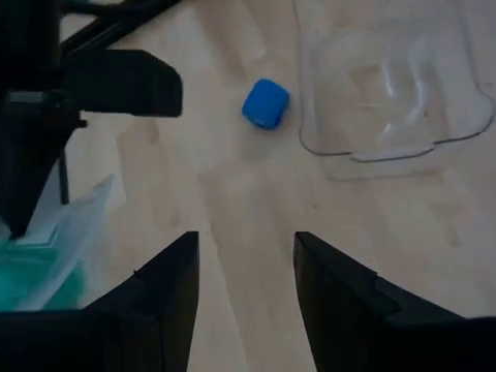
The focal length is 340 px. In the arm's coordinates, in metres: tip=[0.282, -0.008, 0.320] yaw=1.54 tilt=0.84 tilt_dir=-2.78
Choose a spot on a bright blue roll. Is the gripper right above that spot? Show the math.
Bright blue roll: at (267, 102)
Where the gripper would land: (331, 304)
Offset right in the image: about -0.046 m
Offset up in the image: about 0.260 m
Image right, in the arm's axes = (cos(yaw), sin(yaw)) = (cos(1.54), sin(1.54)) = (0.031, 1.000)
Image up, in the arm's axes = (-sin(yaw), cos(yaw)) = (-1.000, 0.031)
Move = offset right * image right + offset up * image up = -0.046 * (0.031, 1.000) + 0.260 * (-1.000, 0.031) = (-0.261, -0.038) m
Goal = tip + move = (0.282, -0.008) + (-0.261, -0.038) = (0.021, -0.046) m
Distance to move = sqrt((-0.261)^2 + (-0.038)^2) = 0.264 m
Lined up (within 0.02 m)? 0.264 >= 0.02, so no
